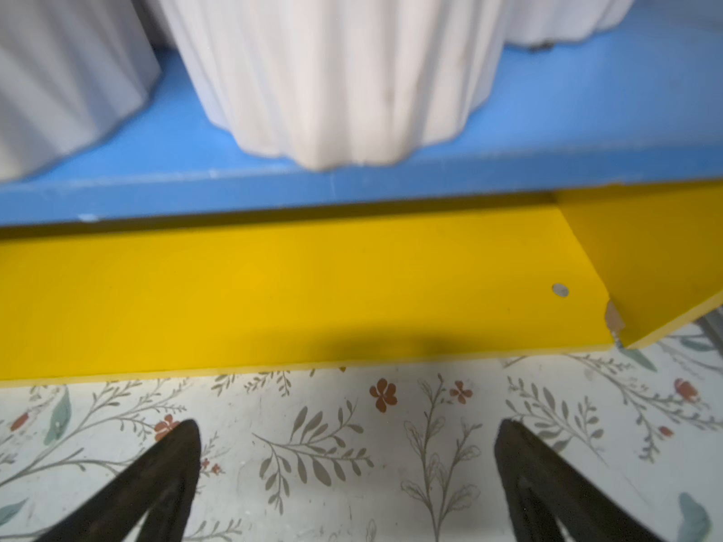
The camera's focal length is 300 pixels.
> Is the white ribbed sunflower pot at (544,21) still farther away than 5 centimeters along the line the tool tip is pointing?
Yes
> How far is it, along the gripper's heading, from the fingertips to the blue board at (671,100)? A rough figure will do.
4 centimeters
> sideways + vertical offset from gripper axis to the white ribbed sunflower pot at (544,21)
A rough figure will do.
6 centimeters right, 11 centimeters up
